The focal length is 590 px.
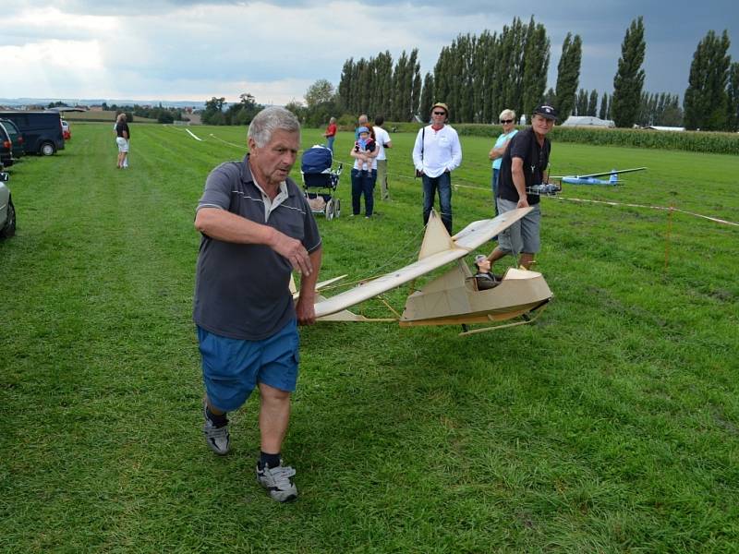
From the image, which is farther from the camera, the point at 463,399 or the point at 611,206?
the point at 611,206

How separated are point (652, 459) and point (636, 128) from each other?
2655 inches

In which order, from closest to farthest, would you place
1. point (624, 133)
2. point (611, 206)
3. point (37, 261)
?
1. point (37, 261)
2. point (611, 206)
3. point (624, 133)

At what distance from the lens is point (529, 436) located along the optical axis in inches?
162

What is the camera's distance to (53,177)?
18.5 metres

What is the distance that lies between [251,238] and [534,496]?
7.32ft

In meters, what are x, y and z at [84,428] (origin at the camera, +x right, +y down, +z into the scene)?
(-1.96, 1.04, 4.05)

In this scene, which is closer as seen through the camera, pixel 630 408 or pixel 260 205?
pixel 260 205

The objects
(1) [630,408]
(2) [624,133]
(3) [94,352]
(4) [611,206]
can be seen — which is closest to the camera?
(1) [630,408]

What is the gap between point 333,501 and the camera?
11.1 ft

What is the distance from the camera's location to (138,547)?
2980 millimetres

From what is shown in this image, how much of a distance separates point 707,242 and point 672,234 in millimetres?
819

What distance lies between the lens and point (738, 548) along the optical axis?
10.1 feet

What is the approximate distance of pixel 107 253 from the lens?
9.02 m

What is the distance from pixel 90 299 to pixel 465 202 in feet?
32.6

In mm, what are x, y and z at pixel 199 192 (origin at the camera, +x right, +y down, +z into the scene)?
(-4488, -2226, 15562)

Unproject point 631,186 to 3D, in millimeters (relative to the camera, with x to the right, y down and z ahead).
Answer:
(8855, -3045, 19984)

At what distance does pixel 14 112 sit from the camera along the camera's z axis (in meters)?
27.3

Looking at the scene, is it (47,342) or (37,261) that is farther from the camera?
(37,261)

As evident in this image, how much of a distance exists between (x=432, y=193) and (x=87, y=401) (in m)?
6.41

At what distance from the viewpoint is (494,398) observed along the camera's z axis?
15.3ft

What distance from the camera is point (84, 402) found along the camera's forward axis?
443 cm

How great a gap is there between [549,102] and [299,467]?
8194 cm
